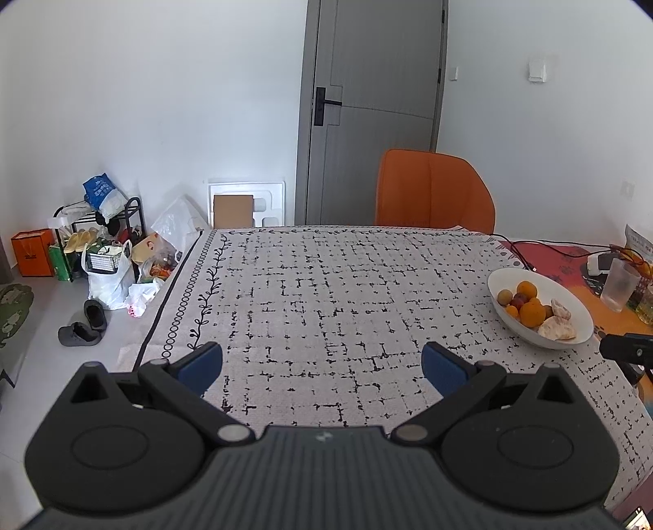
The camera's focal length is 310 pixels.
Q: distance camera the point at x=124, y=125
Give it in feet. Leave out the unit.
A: 4.6
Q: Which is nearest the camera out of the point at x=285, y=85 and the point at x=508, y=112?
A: point at x=508, y=112
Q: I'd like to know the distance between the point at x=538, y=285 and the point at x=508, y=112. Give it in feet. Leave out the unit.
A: 3.6
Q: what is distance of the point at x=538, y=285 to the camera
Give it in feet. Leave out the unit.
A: 1.5
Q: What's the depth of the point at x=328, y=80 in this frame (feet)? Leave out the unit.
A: 4.9
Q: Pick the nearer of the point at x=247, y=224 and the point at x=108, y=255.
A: point at x=108, y=255
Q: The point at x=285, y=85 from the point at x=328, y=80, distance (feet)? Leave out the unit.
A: 0.8
